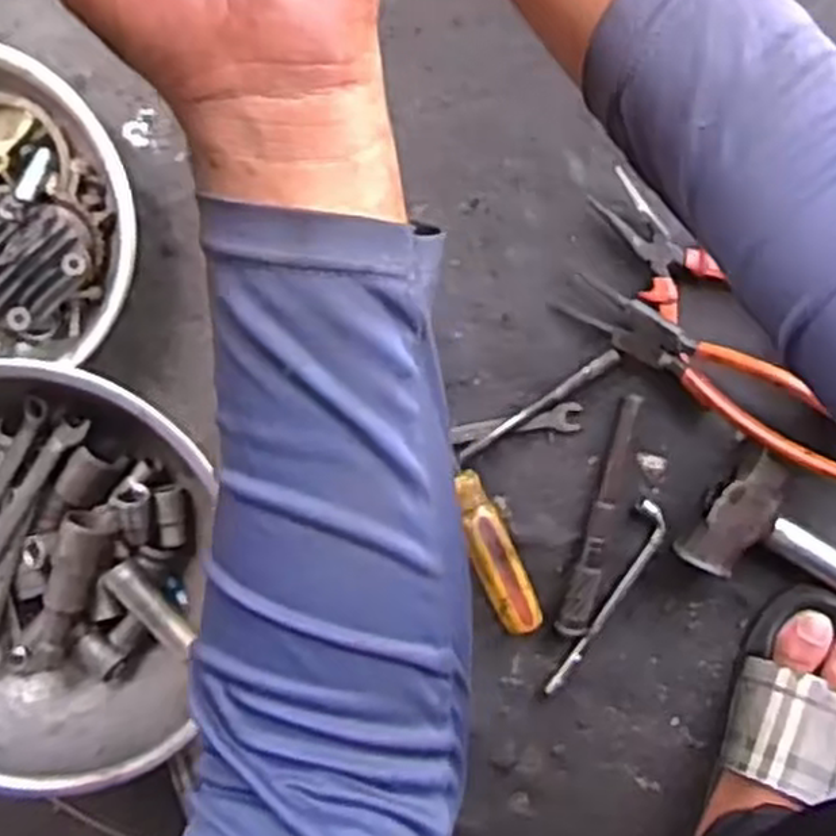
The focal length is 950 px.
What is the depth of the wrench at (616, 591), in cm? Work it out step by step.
Edge pixels: (652, 499), (552, 696)
Actual size parallel to the image plane ≈ 15.0 cm
Apparent size = √((652 - 552)² + (696 - 499)²) = 221 px
Depth = focal length × actual size / apparent size = 950 × 15.0 / 221 = 64.5 cm
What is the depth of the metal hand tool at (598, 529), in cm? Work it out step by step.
Edge pixels: (641, 397), (570, 637)
Actual size parallel to the image plane ≈ 16.8 cm
Apparent size = √((641 - 570)² + (637 - 397)²) = 250 px
Depth = focal length × actual size / apparent size = 950 × 16.8 / 250 = 63.8 cm
